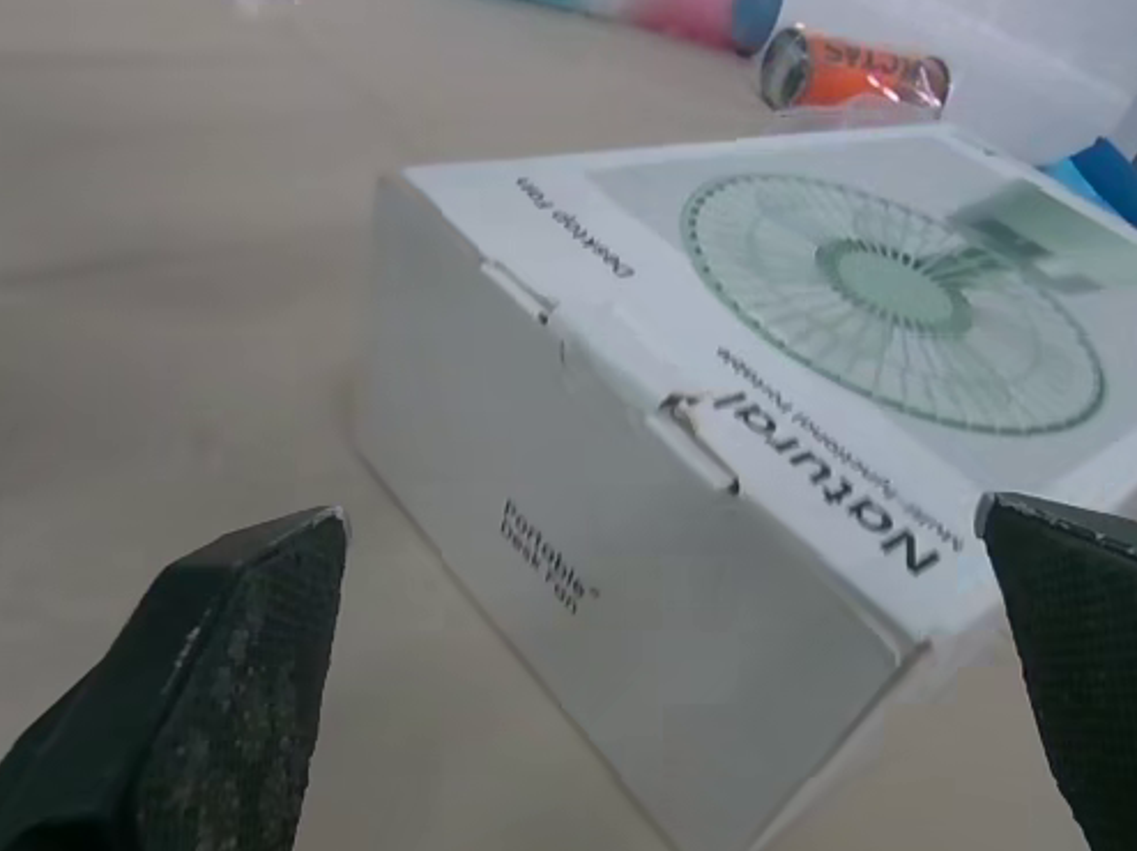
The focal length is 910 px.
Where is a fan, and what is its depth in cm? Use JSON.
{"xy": [944, 330], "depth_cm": 21.8}
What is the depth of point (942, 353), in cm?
20.9
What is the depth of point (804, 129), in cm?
54.8
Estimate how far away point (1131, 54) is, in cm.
60.9
